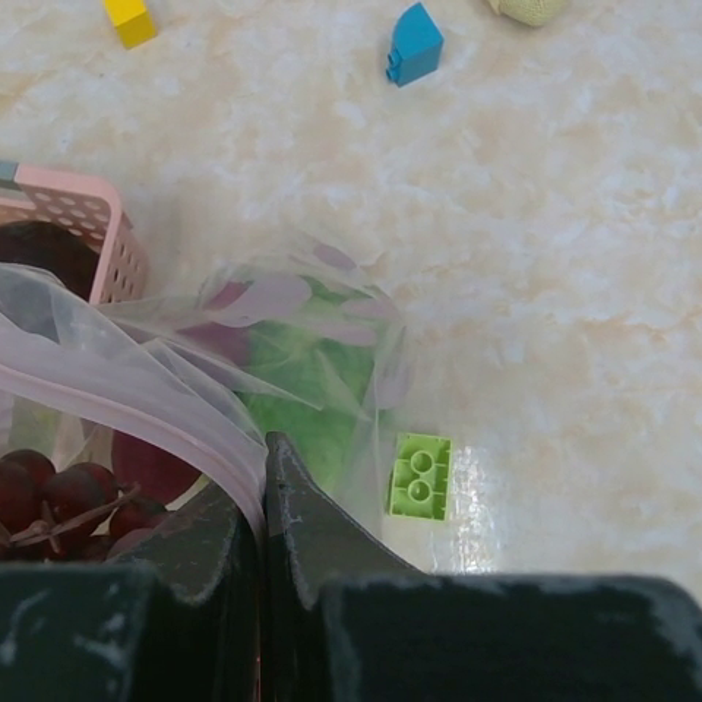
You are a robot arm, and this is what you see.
Gripper's leading side when heading for the blue block at [414, 41], camera view: left or right?

Right.

Which side of the photo, bottom or top, should a crop start from so that the blue block at [414, 41] disappears before the green block at [419, 476]?

Top.

After a quarter turn clockwise of the image, which of the blue block at [414, 41] or the green block at [419, 476] lies closer to the right edge?

The blue block.

Scanning the gripper left-to-right across the camera view, does it line up with the blue block at [414, 41] after or before crossing where it is now?

After.

